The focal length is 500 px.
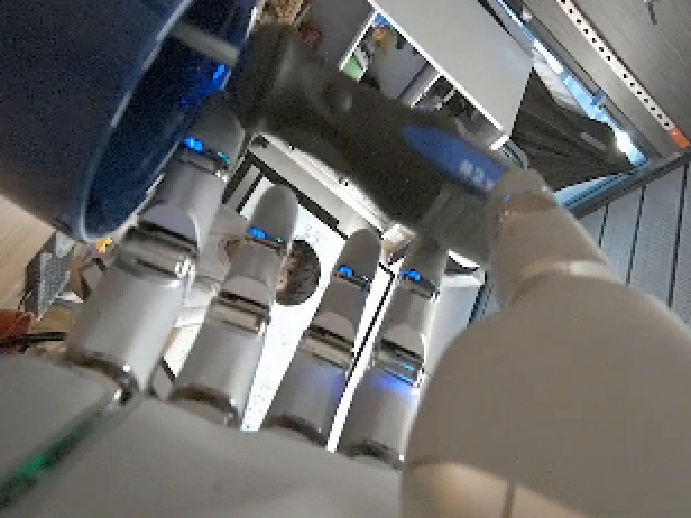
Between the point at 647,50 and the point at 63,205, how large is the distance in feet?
7.505

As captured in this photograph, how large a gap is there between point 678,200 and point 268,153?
181.3cm

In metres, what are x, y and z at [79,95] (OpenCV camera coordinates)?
(-0.048, -0.027, 0.098)

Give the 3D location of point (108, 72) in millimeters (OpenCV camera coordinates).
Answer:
(-42, -30, 97)

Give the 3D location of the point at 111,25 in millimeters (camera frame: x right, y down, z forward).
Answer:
(-41, -37, 95)

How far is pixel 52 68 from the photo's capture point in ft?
0.317

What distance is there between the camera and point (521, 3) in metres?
1.985

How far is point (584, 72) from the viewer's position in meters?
2.065

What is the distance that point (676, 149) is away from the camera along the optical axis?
211.5 centimetres

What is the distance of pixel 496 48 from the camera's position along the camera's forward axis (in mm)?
1980

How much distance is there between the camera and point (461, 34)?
6.205 ft

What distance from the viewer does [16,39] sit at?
9.5 cm

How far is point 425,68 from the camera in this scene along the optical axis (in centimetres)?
215.1

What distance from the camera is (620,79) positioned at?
6.633 ft
